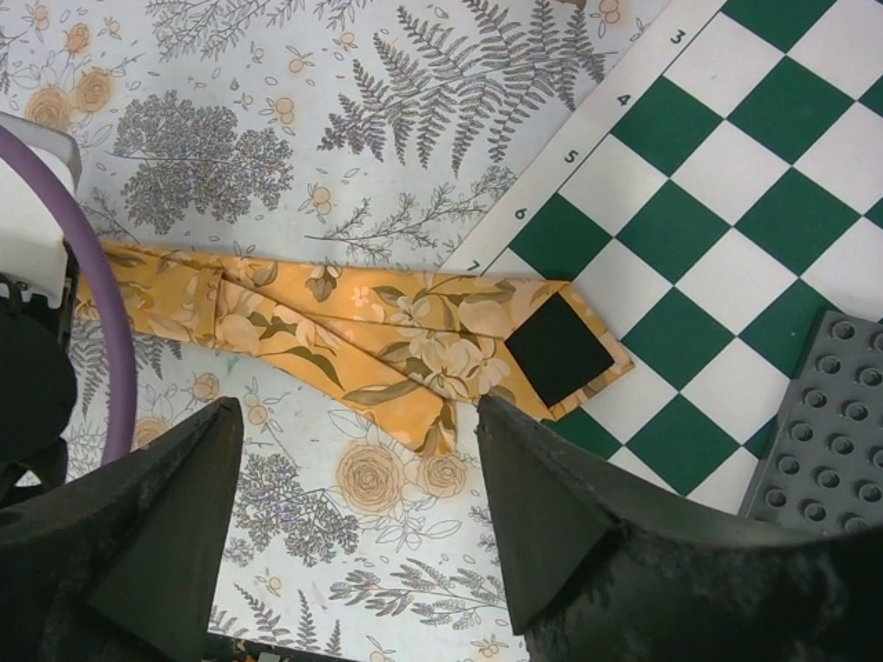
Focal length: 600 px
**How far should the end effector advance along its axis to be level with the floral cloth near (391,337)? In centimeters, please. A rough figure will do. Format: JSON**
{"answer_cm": 13}

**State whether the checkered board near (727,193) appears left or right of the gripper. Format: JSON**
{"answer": "right"}

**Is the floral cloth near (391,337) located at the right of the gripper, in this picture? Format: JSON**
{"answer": true}

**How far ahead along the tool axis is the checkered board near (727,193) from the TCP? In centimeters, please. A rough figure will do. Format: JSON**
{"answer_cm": 15}

